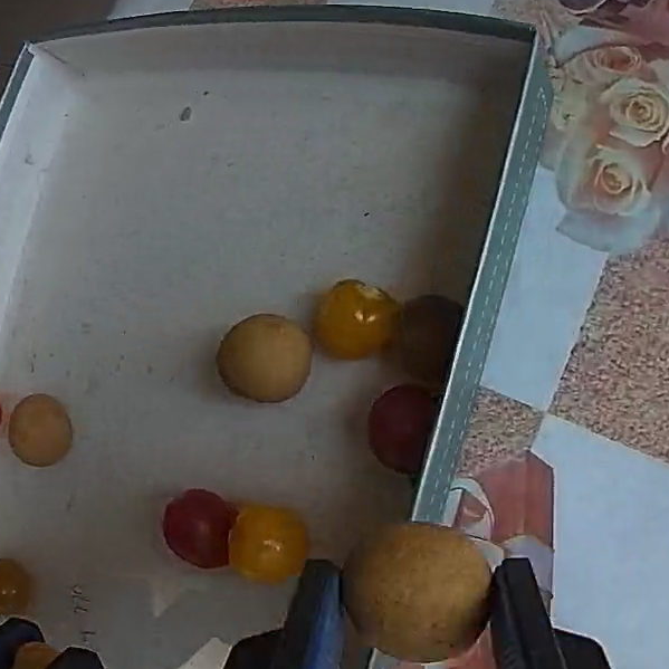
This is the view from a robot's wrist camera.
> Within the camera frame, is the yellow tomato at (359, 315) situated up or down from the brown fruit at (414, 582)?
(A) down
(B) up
B
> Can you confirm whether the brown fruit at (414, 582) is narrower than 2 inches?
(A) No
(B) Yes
B
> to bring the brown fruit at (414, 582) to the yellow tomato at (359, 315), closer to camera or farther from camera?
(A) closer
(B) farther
B
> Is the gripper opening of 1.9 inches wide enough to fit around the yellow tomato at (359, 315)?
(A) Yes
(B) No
A
